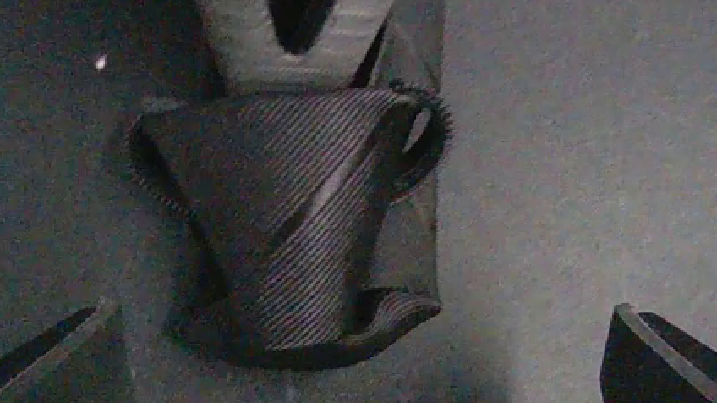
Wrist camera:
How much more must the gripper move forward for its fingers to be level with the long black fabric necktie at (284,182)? 1.1 centimetres
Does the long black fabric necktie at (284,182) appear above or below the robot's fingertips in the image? above
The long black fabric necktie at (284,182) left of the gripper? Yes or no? yes
